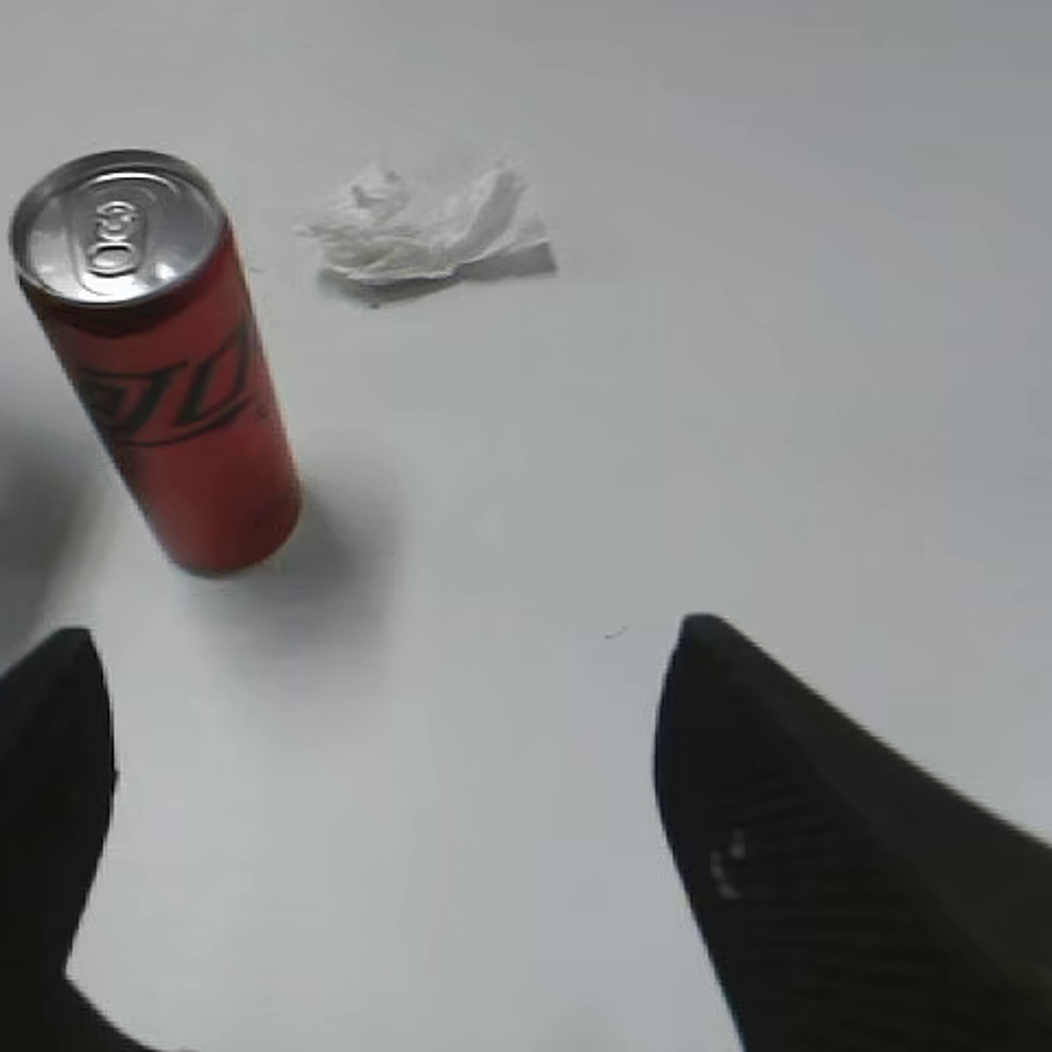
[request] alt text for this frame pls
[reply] A robot gripper's view of a few everyday items on a plain pale surface.
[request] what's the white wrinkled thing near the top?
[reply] crumpled tissue or paper
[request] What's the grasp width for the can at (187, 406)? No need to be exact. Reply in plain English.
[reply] About 55mm.
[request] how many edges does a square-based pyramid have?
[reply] eight edges
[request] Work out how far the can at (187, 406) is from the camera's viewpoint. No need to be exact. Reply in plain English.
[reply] That's 301mm.
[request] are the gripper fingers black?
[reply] Yes, both fingers at the bottom look black.
